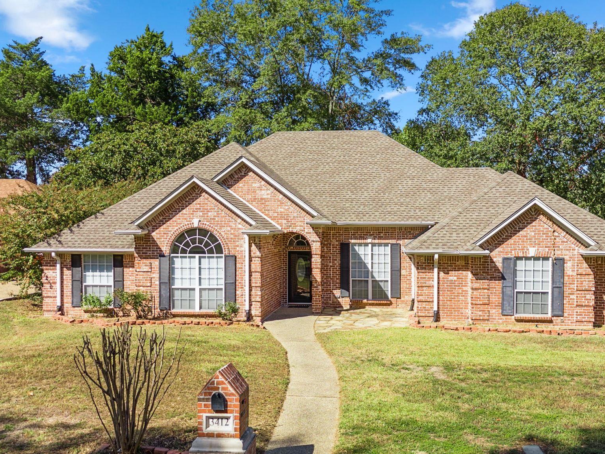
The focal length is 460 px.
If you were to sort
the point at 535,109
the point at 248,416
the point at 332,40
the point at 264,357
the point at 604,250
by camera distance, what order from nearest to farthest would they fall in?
the point at 248,416 < the point at 264,357 < the point at 604,250 < the point at 535,109 < the point at 332,40

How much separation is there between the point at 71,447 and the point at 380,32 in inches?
1340

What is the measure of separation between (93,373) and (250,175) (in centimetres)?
982

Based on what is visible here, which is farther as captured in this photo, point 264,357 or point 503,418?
point 264,357

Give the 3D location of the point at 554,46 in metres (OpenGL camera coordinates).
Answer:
(14.88, 10.65, -26.31)

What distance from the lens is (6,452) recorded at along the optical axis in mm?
6631

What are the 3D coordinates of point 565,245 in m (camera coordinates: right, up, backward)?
(8.40, -0.60, -14.19)

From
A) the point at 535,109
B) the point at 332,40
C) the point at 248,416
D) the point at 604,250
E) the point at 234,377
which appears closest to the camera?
the point at 234,377

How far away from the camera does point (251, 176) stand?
1808 centimetres

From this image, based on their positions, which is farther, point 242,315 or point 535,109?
point 535,109

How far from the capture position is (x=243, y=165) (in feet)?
59.3

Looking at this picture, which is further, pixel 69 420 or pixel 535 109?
pixel 535 109

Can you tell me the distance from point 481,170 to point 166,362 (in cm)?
1644

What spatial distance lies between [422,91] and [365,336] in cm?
2256

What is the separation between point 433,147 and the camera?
28334 millimetres

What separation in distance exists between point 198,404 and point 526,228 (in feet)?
40.3

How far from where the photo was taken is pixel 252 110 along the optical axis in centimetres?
3158

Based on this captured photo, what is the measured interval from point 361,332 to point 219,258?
536 cm

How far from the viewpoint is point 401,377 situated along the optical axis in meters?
9.66

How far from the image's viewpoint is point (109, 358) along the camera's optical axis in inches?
227

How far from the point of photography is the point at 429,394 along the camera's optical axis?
28.2ft

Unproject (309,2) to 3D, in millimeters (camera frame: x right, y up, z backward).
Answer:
(527, 15992, -33027)

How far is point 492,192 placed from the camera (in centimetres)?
1729
